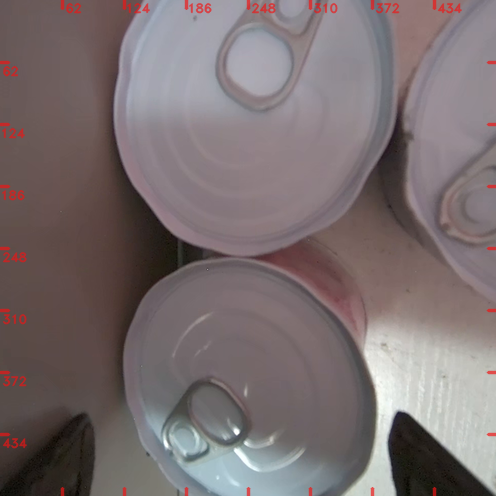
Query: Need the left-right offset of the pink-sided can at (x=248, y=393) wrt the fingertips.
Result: Right 0.5 centimeters
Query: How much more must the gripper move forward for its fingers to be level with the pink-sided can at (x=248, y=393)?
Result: 0.7 centimeters
